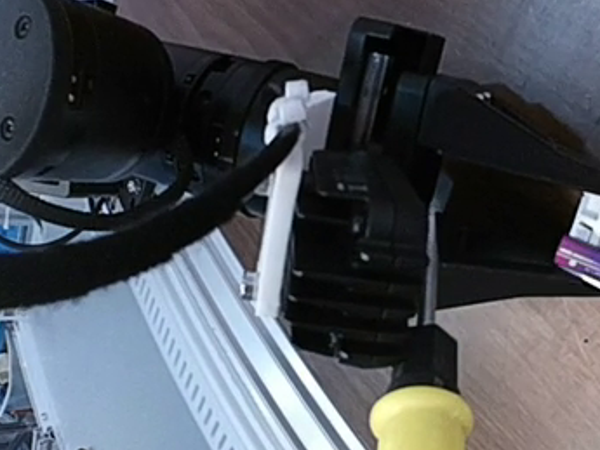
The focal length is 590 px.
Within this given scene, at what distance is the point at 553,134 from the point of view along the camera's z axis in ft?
0.681

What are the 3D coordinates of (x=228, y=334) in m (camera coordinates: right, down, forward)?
(-0.048, 0.071, 0.384)

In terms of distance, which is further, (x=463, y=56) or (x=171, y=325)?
(x=171, y=325)

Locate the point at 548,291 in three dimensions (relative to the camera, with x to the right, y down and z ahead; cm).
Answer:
(8.1, 2.2, 18.0)

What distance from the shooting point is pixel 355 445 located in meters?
0.291

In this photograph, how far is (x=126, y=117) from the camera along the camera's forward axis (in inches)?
6.58

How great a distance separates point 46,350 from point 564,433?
0.713 metres

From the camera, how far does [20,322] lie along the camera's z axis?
879mm

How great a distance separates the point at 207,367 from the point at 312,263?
12.39 inches

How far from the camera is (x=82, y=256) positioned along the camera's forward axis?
2.71 inches

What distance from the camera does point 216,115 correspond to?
19.5 centimetres

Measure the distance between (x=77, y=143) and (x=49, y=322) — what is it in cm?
65.3

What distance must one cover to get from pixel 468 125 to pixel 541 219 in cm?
7.0

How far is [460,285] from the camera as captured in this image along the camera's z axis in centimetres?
17.9

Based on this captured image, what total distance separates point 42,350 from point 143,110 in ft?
2.294

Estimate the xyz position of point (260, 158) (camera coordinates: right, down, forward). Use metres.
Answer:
(-0.007, -0.012, 0.105)

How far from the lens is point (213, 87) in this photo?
0.199 m

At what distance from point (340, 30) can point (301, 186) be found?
0.213 metres

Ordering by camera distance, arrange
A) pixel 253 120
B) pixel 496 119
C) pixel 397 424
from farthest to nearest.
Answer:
pixel 253 120 > pixel 496 119 > pixel 397 424

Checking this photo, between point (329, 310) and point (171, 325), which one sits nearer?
point (329, 310)

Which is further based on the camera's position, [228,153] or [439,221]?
[439,221]

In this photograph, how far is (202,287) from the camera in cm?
40.9

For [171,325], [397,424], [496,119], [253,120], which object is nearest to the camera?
[397,424]
